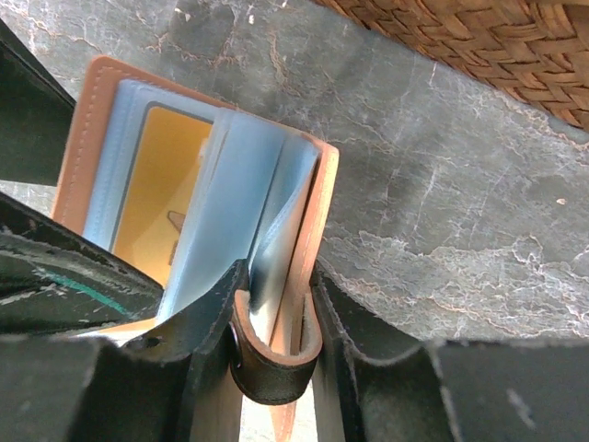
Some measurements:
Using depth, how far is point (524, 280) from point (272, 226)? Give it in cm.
10.6 cm.
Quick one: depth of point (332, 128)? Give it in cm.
17.0 cm.
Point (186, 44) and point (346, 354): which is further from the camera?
Point (186, 44).
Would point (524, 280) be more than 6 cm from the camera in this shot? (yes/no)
Yes.
